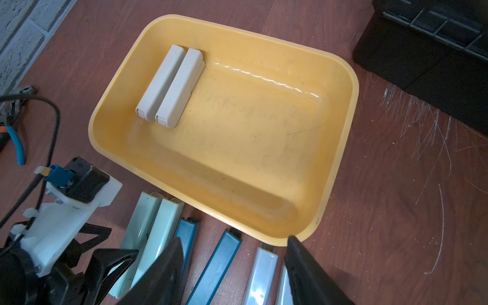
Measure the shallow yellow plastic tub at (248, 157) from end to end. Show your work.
Actual span ≈ 35.6 cm
Edge pixels: (123, 60), (337, 167)
Span in the image = √((337 - 123)² + (167 - 60)²) = 239 px
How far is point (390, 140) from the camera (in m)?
0.269
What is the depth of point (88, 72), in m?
0.376
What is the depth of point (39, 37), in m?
0.467
